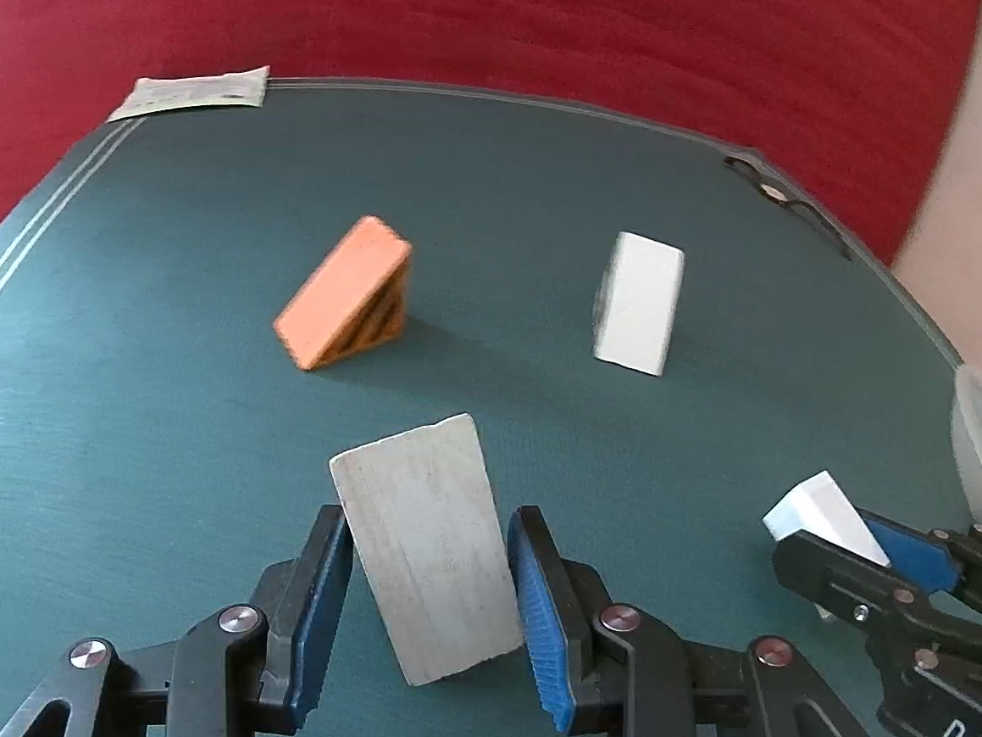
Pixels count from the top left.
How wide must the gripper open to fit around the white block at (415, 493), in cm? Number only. 2.8
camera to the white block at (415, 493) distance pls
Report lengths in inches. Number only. 3.8
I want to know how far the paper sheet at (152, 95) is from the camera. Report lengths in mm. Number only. 390
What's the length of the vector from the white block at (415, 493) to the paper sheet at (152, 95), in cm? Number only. 49.4
